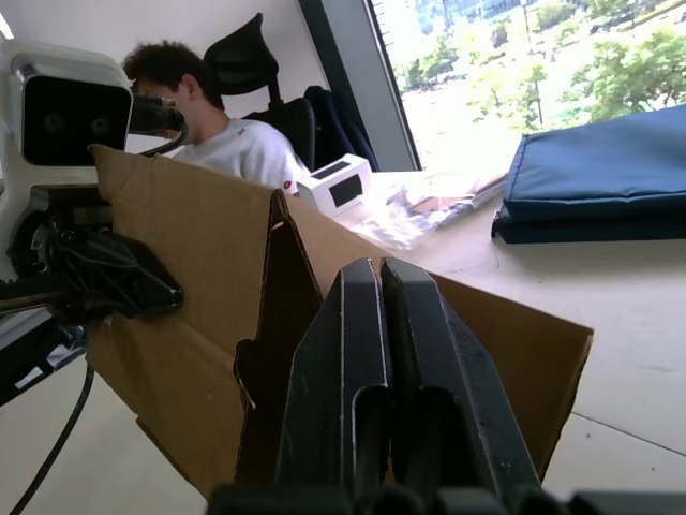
Which is nearer to us in this shot, the surface at (649, 343) or the surface at (30, 108)?
Answer:
the surface at (30, 108)
Less than 0.1m from the camera: is that where the surface at (302, 477) is? Yes or no?
Answer:
yes
Is it the case that the surface at (198, 256) is closer to the camera than the surface at (585, 189)? Yes or no?
Answer:
yes
Estimate the distance from the camera to the surface at (363, 100).
Answer:
roughly 1.040m
Now find how far the surface at (363, 100) is from the surface at (585, 189).
Answer:
roughly 0.746m
What's the depth of the surface at (20, 306) in this frame?
Answer:
roughly 0.166m
